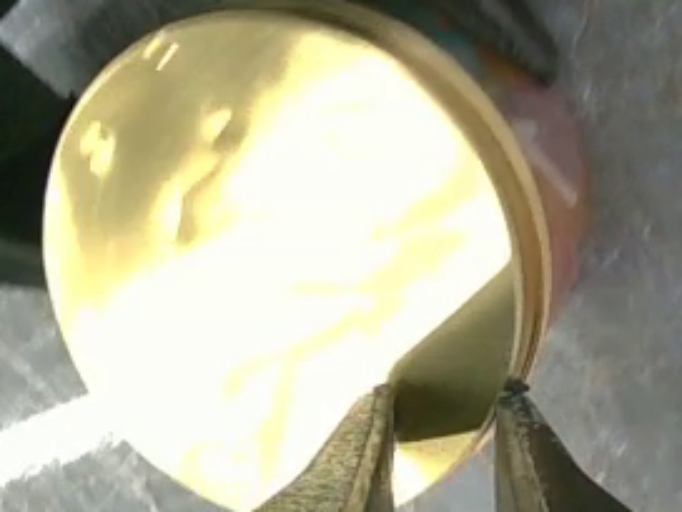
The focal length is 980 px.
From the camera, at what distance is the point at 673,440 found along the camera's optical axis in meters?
0.206

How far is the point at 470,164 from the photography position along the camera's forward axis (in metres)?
0.136

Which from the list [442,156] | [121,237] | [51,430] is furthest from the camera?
[51,430]

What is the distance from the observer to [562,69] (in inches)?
7.65

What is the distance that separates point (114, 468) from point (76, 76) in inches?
3.95

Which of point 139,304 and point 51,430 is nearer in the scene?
point 139,304

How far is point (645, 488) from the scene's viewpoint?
211mm

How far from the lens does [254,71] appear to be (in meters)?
0.145

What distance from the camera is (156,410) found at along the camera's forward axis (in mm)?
167

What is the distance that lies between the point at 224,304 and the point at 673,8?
10.2 cm

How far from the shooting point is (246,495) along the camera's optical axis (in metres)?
0.165

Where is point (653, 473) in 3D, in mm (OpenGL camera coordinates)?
(69, -48, -210)

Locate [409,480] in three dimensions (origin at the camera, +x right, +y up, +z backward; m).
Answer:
(0.011, -0.035, -0.153)

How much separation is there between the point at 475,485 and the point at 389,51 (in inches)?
4.84

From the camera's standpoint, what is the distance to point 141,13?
0.225 meters

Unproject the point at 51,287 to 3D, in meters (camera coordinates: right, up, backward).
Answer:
(-0.047, -0.005, -0.169)

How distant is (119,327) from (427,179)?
6.0 cm

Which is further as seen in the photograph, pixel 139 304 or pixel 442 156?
pixel 139 304

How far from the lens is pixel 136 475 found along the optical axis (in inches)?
10.26

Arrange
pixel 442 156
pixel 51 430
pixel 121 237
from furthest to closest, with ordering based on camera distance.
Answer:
pixel 51 430 → pixel 121 237 → pixel 442 156

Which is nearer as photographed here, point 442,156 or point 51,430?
point 442,156

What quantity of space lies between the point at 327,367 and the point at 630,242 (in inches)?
3.12
